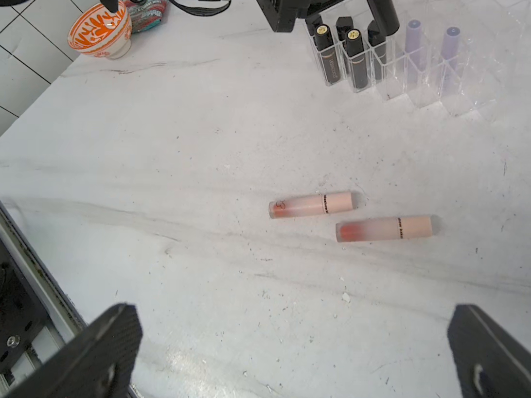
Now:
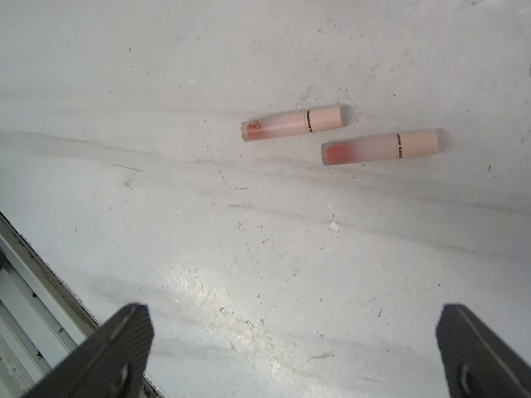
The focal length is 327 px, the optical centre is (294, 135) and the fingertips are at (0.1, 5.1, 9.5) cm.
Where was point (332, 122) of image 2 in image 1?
[345, 205]
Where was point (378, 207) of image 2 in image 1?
[384, 281]
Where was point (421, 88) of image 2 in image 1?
[417, 180]
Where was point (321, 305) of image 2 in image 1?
[334, 371]
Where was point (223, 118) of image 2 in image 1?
[253, 198]
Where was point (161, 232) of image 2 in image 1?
[193, 297]
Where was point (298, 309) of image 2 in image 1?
[313, 375]
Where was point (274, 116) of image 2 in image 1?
[295, 198]
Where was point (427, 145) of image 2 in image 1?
[423, 228]
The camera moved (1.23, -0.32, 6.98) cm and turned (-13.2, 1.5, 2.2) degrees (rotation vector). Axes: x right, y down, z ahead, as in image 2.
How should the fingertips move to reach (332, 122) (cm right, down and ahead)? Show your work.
Match in image 1: (345, 205)
Lens distortion: small
Without the rotation = (345, 205) rotated by (13.2, -1.5, -2.2) degrees = (336, 127)
Parallax in y = 127 - 122 = 5 px, too small to triangulate
Estimated depth ≈ 28.7 cm
Right of the camera = (x - centre x) × depth / focal length = (332 - 294) × 28.7 / 327 = 3.3 cm
Down from the camera = (y - centre y) × depth / focal length = (122 - 135) × 28.7 / 327 = -1.1 cm
From the fingertips = (right, down, depth) - fingertips = (3.3, -1.1, 28.7) - (0.1, 5.1, 9.5) = (3.2, -6.2, 19.2) cm
If I closed now, would that point be between the fingertips? no
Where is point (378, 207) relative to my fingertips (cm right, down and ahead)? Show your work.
Match in image 1: (384, 281)
Lens distortion: small, but non-square pixels can throw off triangulation
Estimated depth ≈ 26.9 cm
Right of the camera ≈ 6.9 cm
Down from the camera ≈ 5.5 cm
From the fingertips = (right, down, depth) - fingertips = (6.9, 5.5, 26.9) - (0.1, 5.1, 9.5) = (6.8, 0.4, 17.4) cm
If I closed now, would that point be between the fingertips? no
